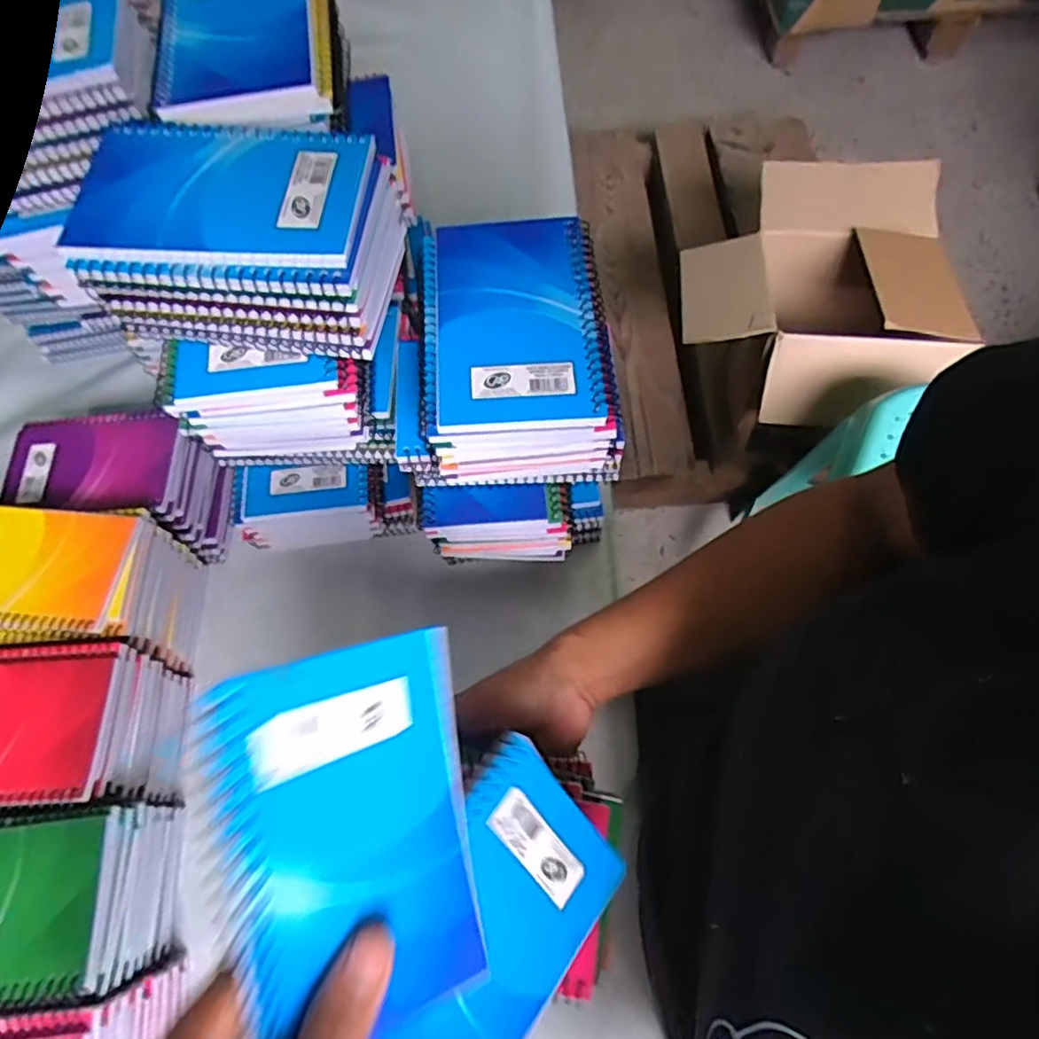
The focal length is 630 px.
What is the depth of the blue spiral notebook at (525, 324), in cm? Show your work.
Edge pixels: (525, 220), (525, 429)
Actual span ≈ 10.7 cm
Span in pixels = 429 − 220 = 209 px
Distance from the camera = focal length × actual span ÷ span in pixels = 630 × 10.7 ÷ 209 = 32.3 cm
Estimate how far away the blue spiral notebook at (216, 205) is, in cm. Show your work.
Edge pixels: (79, 191), (362, 199)
Actual span ≈ 13.2 cm
Span in pixels = √((362 − 79)² + (199 − 191)²) = 283 px
Distance from the camera = focal length × actual span ÷ span in pixels = 630 × 13.2 ÷ 283 = 29.4 cm
